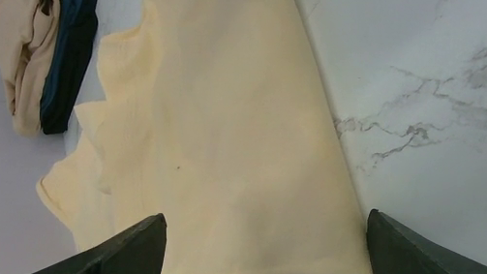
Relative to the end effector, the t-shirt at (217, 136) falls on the left.
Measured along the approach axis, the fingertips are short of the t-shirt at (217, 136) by 2.9 inches.
